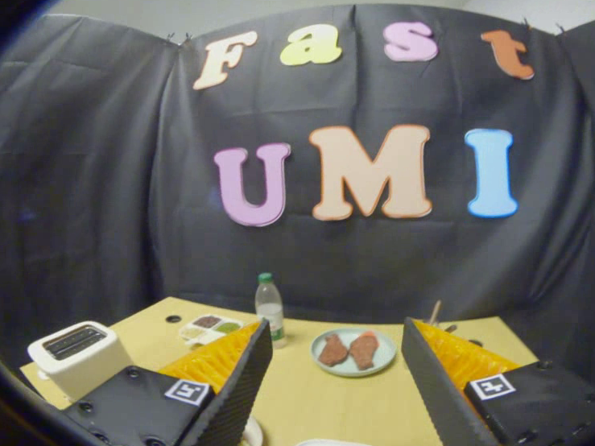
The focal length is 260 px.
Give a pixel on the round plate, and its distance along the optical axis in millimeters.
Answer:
(353, 352), 527 millimeters

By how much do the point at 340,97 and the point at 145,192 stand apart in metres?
0.859

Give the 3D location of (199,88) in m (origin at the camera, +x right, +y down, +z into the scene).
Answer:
(-0.438, -0.637, 0.920)

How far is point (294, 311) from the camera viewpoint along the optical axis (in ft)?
2.864

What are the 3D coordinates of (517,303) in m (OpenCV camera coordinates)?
(0.701, 0.308, 0.600)

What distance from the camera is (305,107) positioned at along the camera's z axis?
77.3 centimetres

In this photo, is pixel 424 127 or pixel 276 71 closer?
pixel 424 127

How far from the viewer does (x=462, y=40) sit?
0.557 metres

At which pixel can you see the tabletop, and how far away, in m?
(333, 406), 0.369 m

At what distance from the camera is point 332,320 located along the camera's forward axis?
32.87 inches

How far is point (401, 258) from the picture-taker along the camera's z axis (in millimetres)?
730

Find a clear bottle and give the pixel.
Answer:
(270, 306)

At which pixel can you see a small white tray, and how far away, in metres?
(210, 327), 0.660 metres

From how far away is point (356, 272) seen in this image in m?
0.782

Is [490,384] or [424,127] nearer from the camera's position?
[490,384]

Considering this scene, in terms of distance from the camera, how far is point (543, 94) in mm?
485

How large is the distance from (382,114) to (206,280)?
90.8 cm

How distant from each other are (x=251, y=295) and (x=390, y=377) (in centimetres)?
60.1

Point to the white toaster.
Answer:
[77,357]

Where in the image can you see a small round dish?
(253, 440)

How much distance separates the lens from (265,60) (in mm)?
810

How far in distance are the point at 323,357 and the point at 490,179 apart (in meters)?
0.715

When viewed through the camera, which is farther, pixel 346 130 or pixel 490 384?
pixel 346 130
